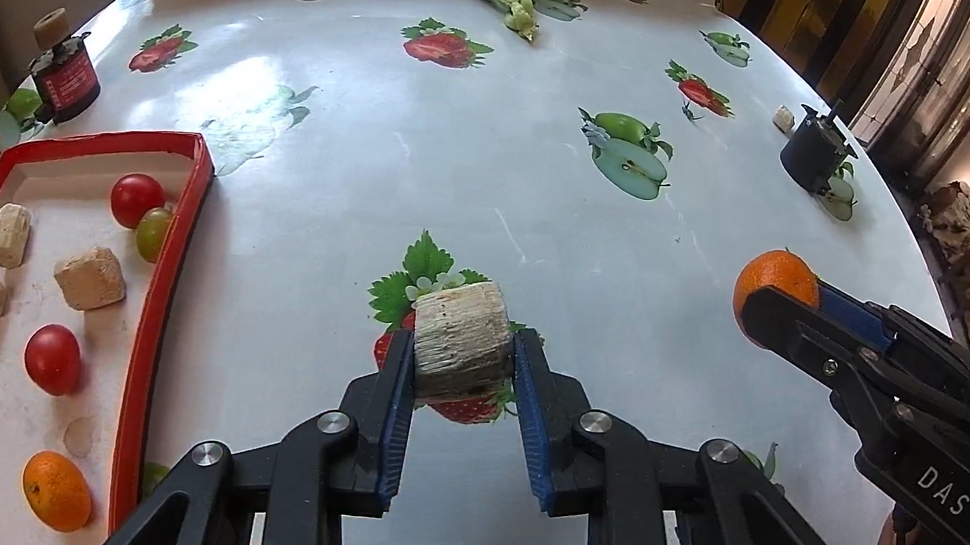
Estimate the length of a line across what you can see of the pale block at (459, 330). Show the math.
Physical size ≈ 3.3 cm
Endpoints: (454, 288), (468, 397)
Apparent size = √((468 - 454)² + (397 - 288)²) = 110 px
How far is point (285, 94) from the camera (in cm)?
27.4
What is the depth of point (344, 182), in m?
0.233
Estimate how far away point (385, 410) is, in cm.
8.5
